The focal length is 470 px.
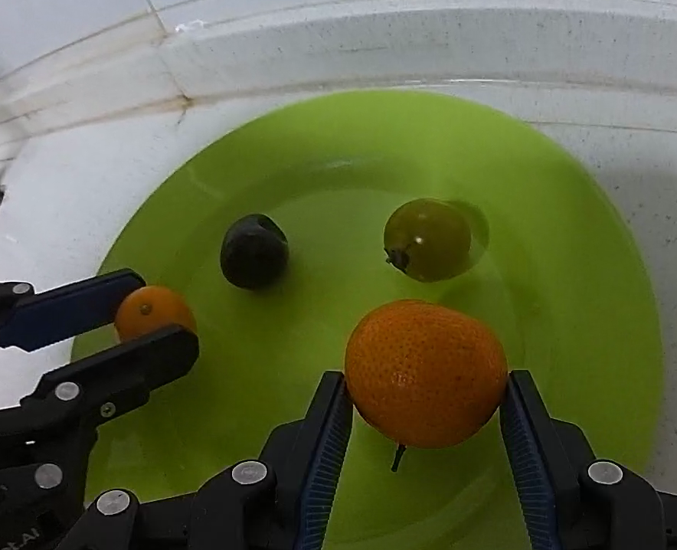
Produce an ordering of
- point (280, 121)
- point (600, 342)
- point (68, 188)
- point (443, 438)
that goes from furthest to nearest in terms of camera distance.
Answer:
point (68, 188) > point (280, 121) > point (600, 342) > point (443, 438)

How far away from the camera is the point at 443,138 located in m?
0.177

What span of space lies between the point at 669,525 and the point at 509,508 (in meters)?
0.059

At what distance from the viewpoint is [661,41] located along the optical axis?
15.6cm

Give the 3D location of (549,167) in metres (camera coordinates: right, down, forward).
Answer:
(0.074, -0.038, 0.152)

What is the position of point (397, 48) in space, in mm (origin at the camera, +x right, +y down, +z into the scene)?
(25, -110, 210)

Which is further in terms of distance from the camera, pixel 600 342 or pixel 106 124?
pixel 106 124

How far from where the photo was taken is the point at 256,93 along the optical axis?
10.12 inches

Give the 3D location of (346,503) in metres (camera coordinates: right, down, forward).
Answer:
(0.000, 0.071, 0.135)

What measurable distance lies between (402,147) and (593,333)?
10.4 centimetres

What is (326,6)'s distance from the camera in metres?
0.206

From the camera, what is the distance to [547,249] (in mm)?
144

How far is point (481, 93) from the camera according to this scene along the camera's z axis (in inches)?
8.18

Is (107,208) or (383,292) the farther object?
(107,208)

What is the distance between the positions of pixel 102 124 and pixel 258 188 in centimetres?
19.3

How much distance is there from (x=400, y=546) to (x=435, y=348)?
0.066 metres

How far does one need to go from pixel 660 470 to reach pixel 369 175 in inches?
6.05

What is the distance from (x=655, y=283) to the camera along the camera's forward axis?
5.49 inches

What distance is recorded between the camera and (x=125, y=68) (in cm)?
26.3

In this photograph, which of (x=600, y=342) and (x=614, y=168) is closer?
(x=600, y=342)

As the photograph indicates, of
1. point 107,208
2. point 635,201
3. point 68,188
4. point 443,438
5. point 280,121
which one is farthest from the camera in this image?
point 68,188

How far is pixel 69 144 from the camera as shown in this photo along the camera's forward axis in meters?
0.313

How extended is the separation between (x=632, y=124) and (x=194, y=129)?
0.234 m
